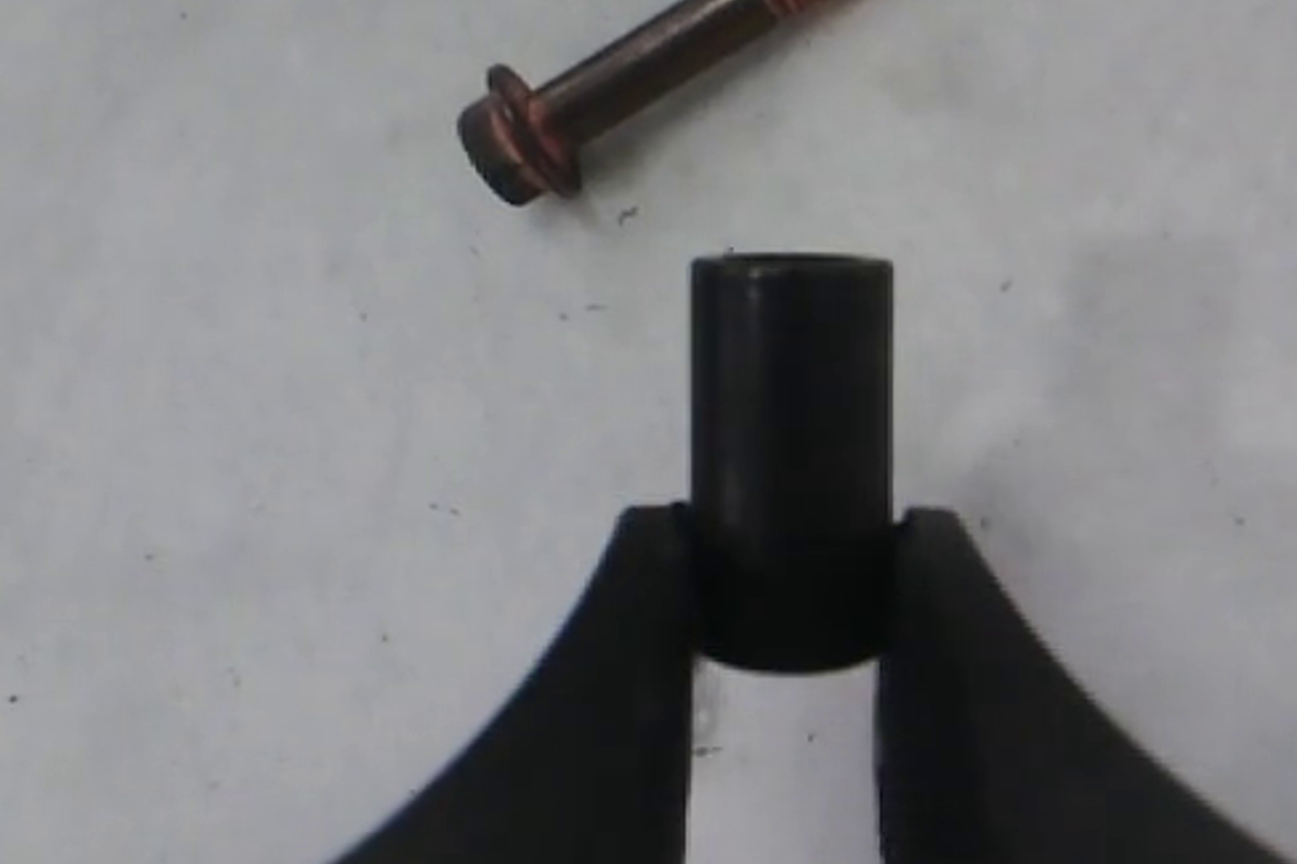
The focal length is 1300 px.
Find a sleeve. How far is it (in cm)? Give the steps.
Pixel: (796, 381)
Opposite edges: (790, 253), (790, 671)
Size in pixels = 671 - 253 = 418 px
Physical size ~ 3.5 cm
Depth = focal length * physical size / size in pixels = 1300 * 3.5 / 418 = 10.9 cm
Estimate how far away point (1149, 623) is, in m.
0.157
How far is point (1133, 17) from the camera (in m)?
0.169
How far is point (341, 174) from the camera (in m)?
0.198
